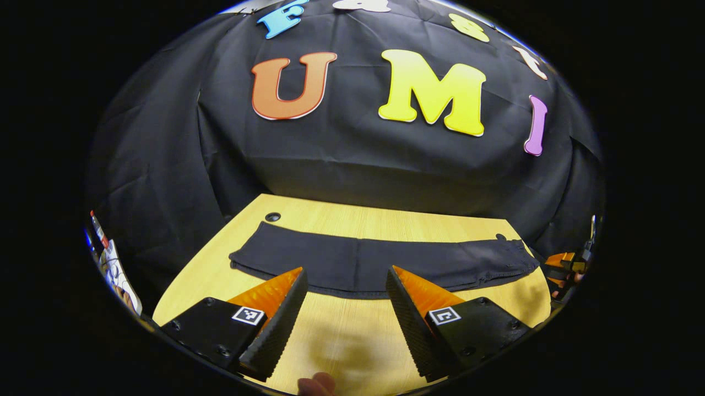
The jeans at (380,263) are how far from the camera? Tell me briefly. Close to 40.2 centimetres.
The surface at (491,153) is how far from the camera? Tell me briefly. Close to 46.1 centimetres.
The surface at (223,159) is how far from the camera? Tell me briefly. Close to 61.8 centimetres.
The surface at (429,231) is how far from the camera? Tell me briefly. Close to 53.3 centimetres.
